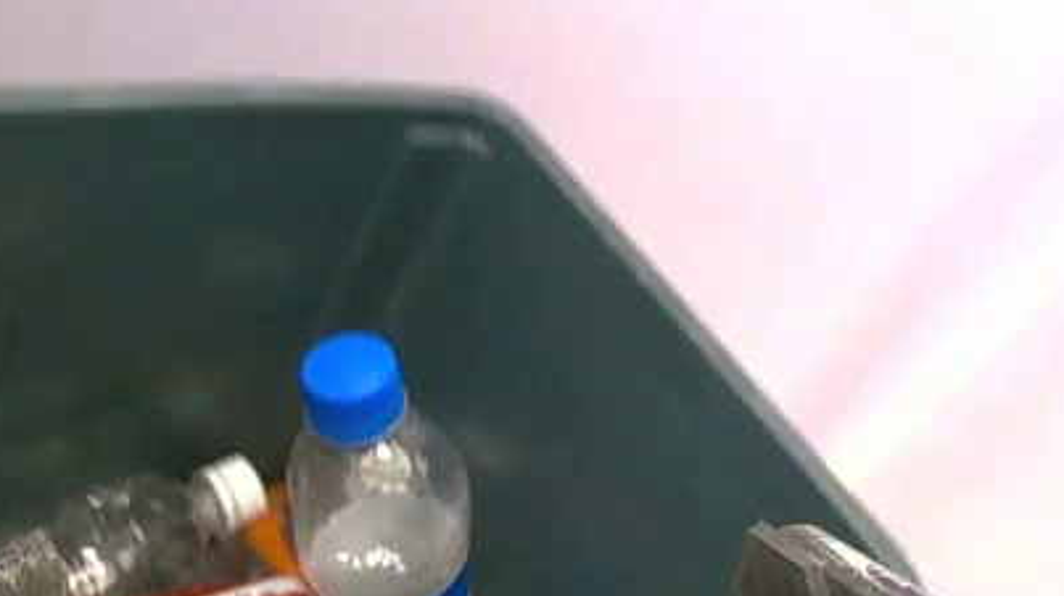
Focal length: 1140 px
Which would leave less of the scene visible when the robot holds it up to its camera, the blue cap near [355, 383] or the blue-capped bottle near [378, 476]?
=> the blue-capped bottle
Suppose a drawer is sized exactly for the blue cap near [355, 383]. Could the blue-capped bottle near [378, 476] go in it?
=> no
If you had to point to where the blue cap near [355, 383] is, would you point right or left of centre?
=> left
